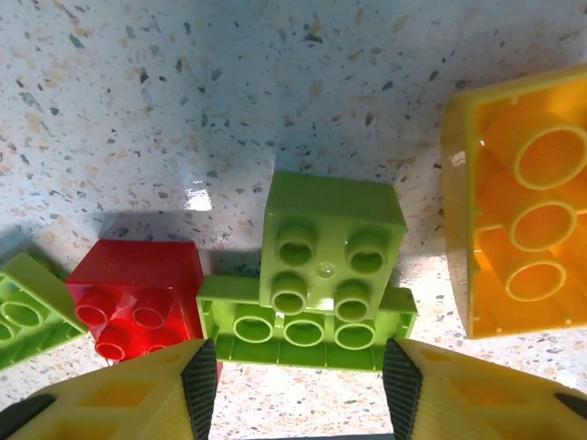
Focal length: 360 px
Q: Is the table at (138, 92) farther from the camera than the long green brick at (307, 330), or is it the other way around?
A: The long green brick lies farther out.
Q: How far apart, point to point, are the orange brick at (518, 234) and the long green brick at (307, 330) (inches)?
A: Roughly 2.6 inches.
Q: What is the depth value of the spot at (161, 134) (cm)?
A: Its depth is about 9.0 centimetres.
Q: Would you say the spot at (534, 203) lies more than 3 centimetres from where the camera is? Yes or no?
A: Yes
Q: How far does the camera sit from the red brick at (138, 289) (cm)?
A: Around 9.6 centimetres.
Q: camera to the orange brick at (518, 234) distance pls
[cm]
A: Its depth is about 7.6 centimetres.
